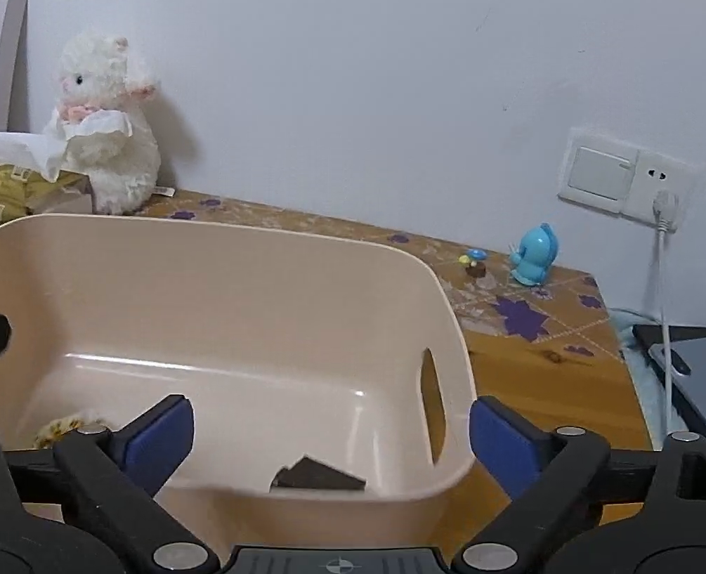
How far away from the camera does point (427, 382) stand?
0.976 ft

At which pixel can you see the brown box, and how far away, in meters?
(318, 475), 0.274 meters

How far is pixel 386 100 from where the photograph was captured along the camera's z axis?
592 millimetres

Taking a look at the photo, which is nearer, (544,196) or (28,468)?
(28,468)

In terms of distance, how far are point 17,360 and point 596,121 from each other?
62.9cm

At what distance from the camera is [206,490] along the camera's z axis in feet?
0.521

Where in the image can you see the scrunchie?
(62, 429)

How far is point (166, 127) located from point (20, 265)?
398 mm

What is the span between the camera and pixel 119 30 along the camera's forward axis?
60.1 centimetres

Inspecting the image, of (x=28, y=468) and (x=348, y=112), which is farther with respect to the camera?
(x=348, y=112)

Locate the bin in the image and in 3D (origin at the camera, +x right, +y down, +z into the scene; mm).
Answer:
(216, 229), at (-89, -37, 333)

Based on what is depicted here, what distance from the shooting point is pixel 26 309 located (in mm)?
330

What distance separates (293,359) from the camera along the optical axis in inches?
14.73

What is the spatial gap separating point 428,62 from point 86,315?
0.448 m

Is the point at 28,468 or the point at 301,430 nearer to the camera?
the point at 28,468

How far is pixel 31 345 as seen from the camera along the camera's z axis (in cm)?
33.6

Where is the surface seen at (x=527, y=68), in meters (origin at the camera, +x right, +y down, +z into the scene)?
(0.201, -0.249, 0.541)

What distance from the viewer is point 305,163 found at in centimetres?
65.0

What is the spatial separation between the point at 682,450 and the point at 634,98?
1.907ft

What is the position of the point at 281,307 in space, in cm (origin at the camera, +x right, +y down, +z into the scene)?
(-4.9, 1.4, 35.7)
